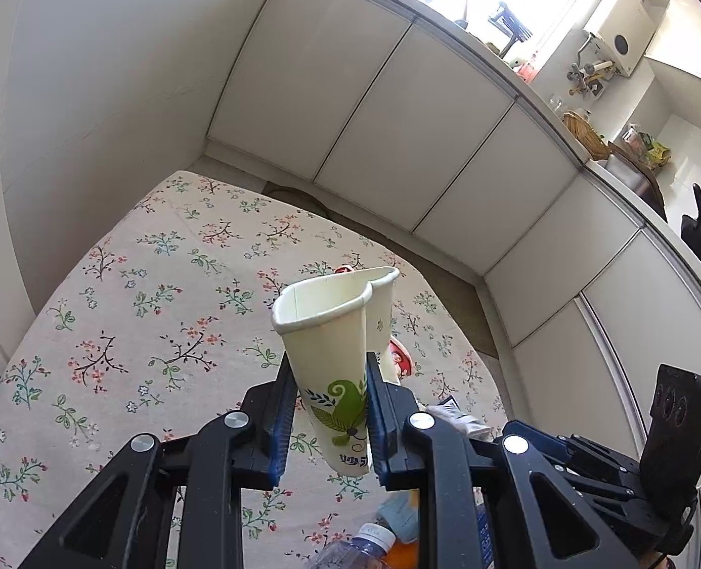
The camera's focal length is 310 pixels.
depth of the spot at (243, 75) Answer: approximately 29.1 in
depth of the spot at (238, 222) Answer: approximately 15.3 in
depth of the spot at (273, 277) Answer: approximately 14.0 in
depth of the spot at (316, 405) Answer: approximately 3.8 in
